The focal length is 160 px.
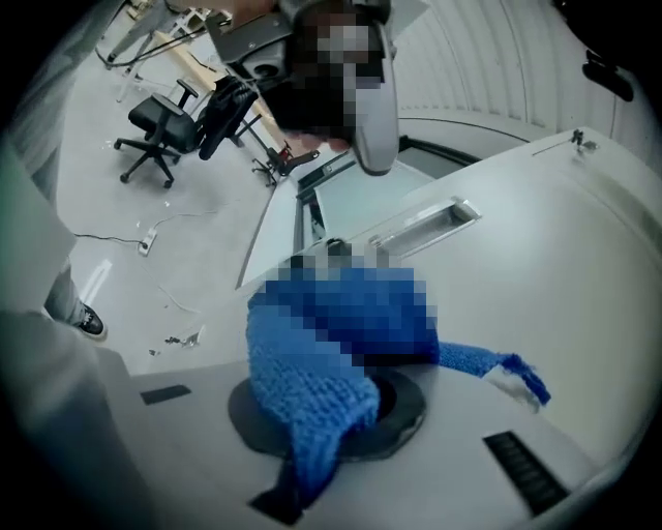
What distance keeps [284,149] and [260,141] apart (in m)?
0.780

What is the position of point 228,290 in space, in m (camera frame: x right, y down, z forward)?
(-0.821, 0.205, 1.099)

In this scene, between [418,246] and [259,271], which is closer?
[418,246]

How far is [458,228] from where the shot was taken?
11.2 centimetres

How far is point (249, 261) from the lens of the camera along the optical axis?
1311 millimetres

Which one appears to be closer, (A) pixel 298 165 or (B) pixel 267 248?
(B) pixel 267 248

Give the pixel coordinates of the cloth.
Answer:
[311, 384]

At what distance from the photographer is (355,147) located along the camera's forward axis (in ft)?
0.310

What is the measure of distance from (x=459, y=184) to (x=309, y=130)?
0.167 meters

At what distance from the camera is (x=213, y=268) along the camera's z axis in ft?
3.501

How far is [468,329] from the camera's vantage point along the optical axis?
7.3cm

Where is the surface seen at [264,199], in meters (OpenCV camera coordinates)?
(-1.018, -0.983, 2.151)

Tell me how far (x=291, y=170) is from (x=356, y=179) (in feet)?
4.721

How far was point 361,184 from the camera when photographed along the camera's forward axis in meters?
1.757

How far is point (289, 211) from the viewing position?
6.912 feet

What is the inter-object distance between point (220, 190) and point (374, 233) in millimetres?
2022

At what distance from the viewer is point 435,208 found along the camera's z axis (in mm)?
136

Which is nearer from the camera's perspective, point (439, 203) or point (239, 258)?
point (439, 203)
